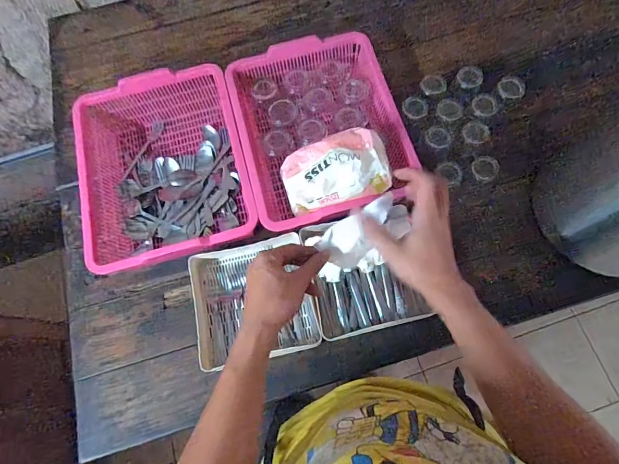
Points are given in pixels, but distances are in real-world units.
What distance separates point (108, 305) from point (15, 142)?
3.677ft

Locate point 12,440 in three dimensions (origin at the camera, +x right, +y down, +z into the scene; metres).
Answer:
(-0.693, 0.488, 0.911)

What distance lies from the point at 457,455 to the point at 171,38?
1131mm

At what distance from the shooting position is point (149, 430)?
2.191ft

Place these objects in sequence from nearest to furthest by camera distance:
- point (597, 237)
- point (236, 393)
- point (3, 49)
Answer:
point (236, 393) → point (597, 237) → point (3, 49)

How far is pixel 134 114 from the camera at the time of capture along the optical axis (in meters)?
0.83

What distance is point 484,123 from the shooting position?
71.4cm

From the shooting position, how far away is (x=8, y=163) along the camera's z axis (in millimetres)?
1554

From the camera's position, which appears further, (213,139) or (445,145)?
(213,139)

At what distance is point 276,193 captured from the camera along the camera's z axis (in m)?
0.81

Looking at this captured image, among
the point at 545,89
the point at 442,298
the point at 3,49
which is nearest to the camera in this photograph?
the point at 442,298

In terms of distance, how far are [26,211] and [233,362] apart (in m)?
1.75

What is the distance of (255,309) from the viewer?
1.372 ft

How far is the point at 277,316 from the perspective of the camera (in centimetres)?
41.9

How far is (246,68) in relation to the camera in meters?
0.78

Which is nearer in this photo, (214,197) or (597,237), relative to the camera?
(597,237)

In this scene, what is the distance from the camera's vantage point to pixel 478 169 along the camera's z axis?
69.7 centimetres

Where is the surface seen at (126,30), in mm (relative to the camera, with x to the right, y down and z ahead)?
(-488, -541, 1032)

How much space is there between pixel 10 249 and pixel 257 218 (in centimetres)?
160.0

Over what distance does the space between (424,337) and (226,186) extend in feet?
1.62

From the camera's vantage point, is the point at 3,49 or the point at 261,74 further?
the point at 3,49

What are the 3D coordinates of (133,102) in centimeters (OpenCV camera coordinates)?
(-37.3, -27.5, 81.9)

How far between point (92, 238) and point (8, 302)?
137.0 cm
